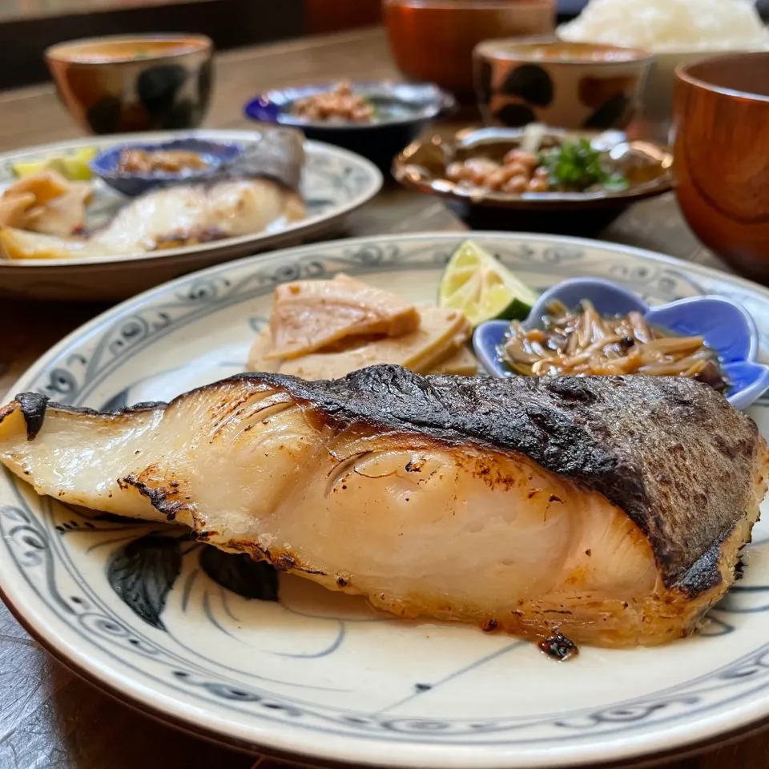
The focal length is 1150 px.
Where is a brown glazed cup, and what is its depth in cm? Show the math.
Pixel: (558, 82)
Endpoints: (475, 79), (643, 84)
Size in pixels = √((643 − 475)² + (84 − 79)²) = 168 px
Physical size ≈ 8.4 cm
Distance = focal length × physical size / size in pixels = 1150 × 8.4 / 168 = 57.5 cm
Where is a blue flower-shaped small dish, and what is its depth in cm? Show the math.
Pixel: (368, 134)
Endpoints: (247, 115), (453, 110)
Size in pixels = √((453 − 247)² + (115 − 110)²) = 206 px
Physical size ≈ 11.1 cm
Distance = focal length × physical size / size in pixels = 1150 × 11.1 / 206 = 62.0 cm
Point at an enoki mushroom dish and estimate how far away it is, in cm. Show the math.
Pixel: (606, 347)
Endpoints: (505, 337), (717, 358)
Size in pixels = √((717 − 505)² + (358 − 337)²) = 213 px
Physical size ≈ 7.5 cm
Distance = focal length × physical size / size in pixels = 1150 × 7.5 / 213 = 40.5 cm
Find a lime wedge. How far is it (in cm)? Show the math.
Pixel: (483, 287)
Endpoints: (446, 267), (529, 312)
Size in pixels = √((529 − 446)² + (312 − 267)²) = 94 px
Physical size ≈ 3.6 cm
Distance = focal length × physical size / size in pixels = 1150 × 3.6 / 94 = 44.0 cm
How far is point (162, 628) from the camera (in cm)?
31.2
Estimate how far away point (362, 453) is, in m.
0.318
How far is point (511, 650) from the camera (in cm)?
31.0
